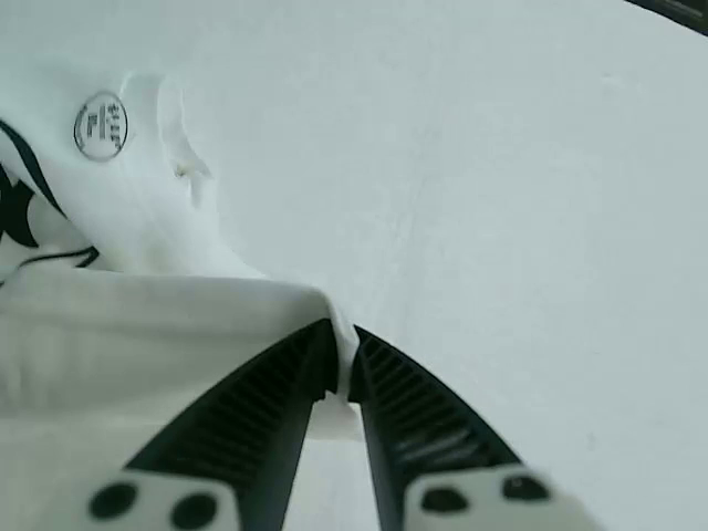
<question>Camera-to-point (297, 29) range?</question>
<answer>roughly 0.293 meters</answer>
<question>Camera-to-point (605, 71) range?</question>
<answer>roughly 0.348 meters</answer>
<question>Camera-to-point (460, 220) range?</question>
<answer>roughly 0.292 meters</answer>
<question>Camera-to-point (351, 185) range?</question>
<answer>roughly 0.279 meters</answer>
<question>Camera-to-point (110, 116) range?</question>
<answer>roughly 0.213 meters</answer>
